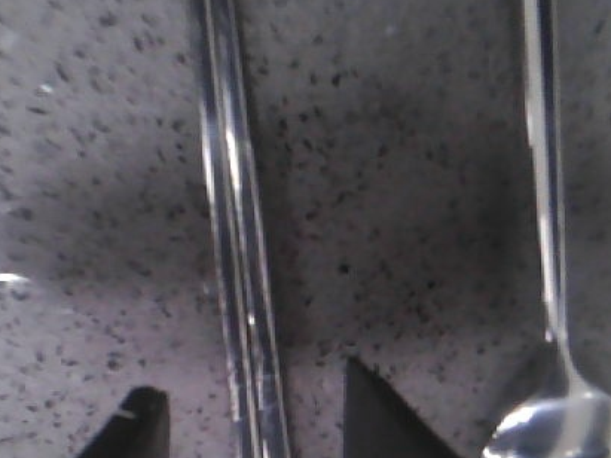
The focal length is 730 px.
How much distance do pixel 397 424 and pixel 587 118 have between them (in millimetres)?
97

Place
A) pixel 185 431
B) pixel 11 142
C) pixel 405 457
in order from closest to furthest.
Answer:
pixel 405 457, pixel 11 142, pixel 185 431

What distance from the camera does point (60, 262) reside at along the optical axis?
0.151 meters

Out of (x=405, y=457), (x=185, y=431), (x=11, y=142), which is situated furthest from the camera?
(x=185, y=431)

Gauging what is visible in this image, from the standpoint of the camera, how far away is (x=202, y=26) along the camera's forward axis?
0.476ft

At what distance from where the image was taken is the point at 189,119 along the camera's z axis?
5.88 inches

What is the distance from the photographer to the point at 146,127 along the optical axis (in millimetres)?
148

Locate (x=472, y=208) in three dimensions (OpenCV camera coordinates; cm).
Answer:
(3.6, -0.4, 16.4)

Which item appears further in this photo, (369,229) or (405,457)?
(369,229)

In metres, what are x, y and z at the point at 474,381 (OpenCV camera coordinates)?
(0.039, 0.035, 0.174)

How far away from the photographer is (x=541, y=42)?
15.8cm

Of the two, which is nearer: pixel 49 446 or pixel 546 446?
pixel 49 446

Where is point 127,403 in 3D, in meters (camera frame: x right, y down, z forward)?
(-0.026, 0.025, 0.103)

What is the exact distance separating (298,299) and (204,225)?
2.7 cm

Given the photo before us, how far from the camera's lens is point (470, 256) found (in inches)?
6.57

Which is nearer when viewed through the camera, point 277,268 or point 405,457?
point 405,457

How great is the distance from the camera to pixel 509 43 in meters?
0.158

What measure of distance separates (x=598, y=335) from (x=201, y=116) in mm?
105

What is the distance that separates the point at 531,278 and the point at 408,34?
0.062 metres

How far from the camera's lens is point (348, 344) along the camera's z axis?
0.167 meters

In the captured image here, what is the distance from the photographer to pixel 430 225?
0.537ft

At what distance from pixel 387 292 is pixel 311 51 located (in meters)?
0.055
